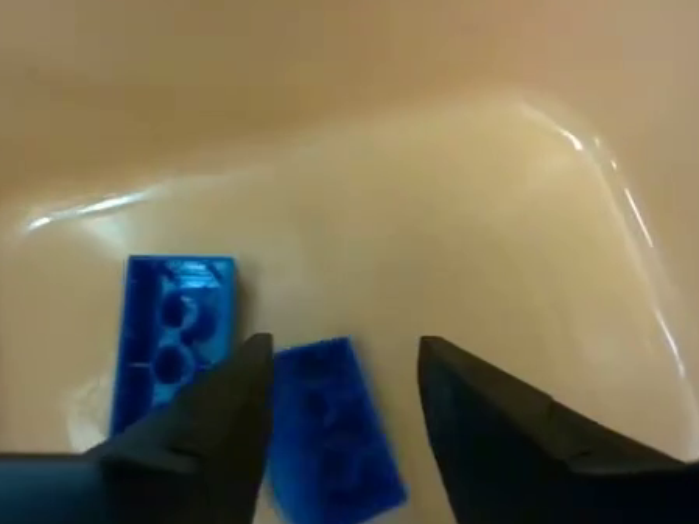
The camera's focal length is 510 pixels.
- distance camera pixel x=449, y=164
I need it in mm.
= 180
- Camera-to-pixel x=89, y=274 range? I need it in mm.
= 157
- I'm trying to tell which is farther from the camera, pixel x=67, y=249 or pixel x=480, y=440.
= pixel x=67, y=249
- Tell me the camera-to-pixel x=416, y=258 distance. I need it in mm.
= 171
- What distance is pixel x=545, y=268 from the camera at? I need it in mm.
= 175
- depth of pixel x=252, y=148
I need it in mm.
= 171
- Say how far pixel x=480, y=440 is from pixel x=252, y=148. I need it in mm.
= 126
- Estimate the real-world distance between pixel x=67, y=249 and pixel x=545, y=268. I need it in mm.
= 159
